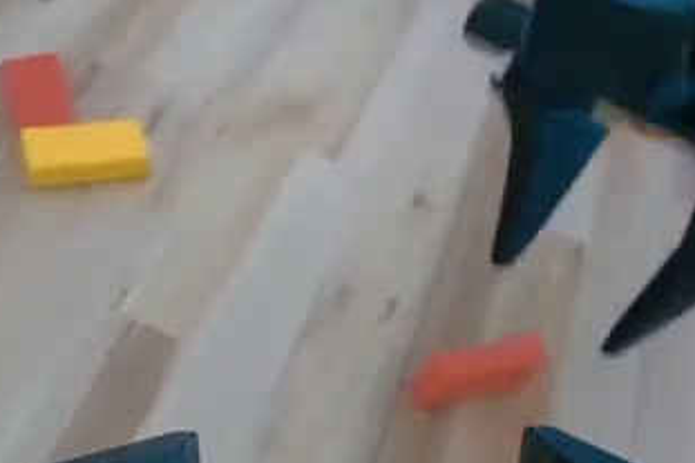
Tell me how wide the red block at (32, 81) is.
~1.3 inches
Please tell me the depth of the red block at (32, 81) as seen from the camera.
~14.8 inches
